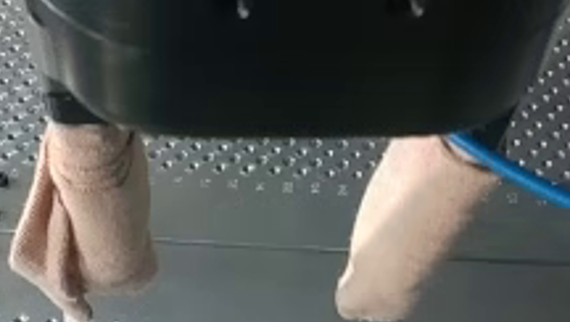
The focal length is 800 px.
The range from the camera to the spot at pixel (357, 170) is 0.598 m.
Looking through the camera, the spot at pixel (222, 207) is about 0.565 m away.
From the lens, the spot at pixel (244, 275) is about 0.527 m away.
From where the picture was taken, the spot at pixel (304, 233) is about 0.555 m away.
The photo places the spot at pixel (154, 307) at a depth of 0.504 m.
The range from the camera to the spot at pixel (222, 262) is 0.533 m.
